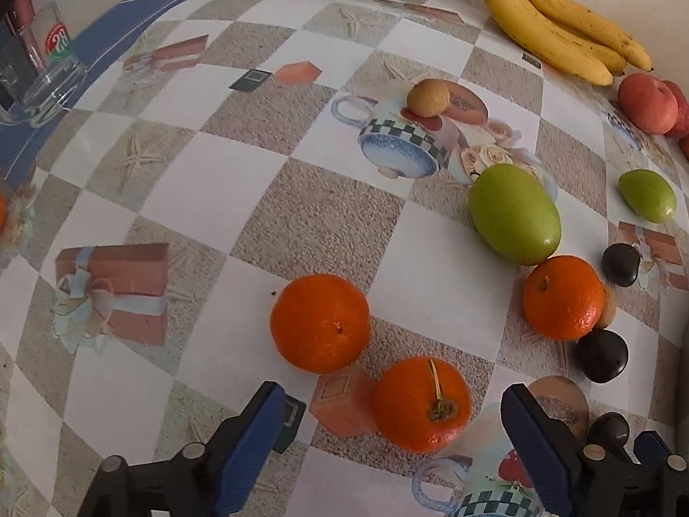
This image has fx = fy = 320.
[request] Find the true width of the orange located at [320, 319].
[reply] 0.035 meters.
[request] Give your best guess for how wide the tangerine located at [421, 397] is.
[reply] 0.035 meters.
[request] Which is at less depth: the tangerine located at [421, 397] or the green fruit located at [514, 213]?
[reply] The tangerine.
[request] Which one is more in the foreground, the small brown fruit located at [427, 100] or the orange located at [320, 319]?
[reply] The orange.
